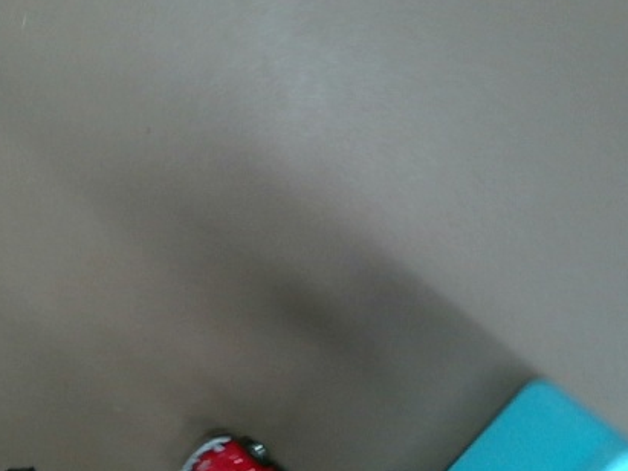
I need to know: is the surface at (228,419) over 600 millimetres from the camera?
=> no
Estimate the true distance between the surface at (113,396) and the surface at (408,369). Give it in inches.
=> 6.6 inches
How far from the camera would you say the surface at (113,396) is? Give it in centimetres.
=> 32.6 centimetres
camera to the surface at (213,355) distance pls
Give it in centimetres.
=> 32.5 centimetres
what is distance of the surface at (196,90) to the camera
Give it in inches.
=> 12.0 inches
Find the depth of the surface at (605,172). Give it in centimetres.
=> 31.9 centimetres
